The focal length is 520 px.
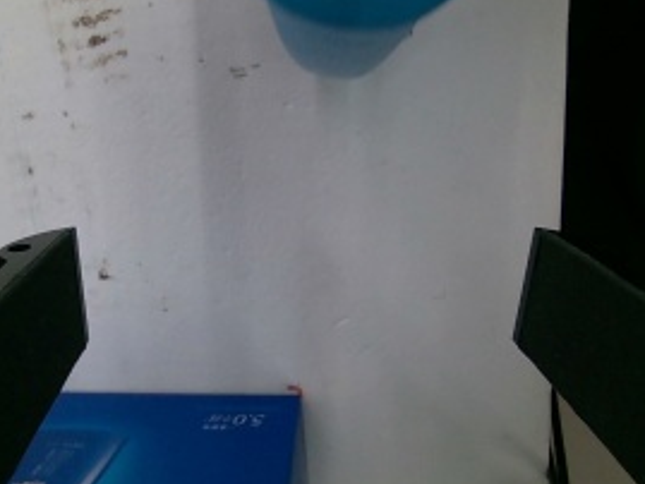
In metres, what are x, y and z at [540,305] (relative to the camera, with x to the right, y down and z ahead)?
(0.042, 0.012, 0.107)

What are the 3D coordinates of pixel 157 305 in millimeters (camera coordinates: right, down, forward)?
(-101, 39, 307)

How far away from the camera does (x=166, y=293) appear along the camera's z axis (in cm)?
30.5

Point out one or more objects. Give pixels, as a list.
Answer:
- bottle (353, 1)

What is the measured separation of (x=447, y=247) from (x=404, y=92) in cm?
8.7

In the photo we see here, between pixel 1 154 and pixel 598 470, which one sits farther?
pixel 598 470

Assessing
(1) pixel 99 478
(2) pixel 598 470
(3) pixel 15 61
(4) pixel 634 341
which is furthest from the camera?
(2) pixel 598 470

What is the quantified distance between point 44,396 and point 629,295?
0.314ft

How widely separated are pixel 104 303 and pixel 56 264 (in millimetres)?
236

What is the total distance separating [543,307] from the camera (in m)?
0.106

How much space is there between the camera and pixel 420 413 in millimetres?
322

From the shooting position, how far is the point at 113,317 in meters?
0.310

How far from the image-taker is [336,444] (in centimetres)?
32.9

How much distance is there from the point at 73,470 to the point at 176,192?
15.5 cm

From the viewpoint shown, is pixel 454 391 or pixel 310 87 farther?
pixel 454 391

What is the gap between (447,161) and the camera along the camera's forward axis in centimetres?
28.5

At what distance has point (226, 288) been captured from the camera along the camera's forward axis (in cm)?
30.4

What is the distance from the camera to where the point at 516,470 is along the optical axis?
12.99 inches
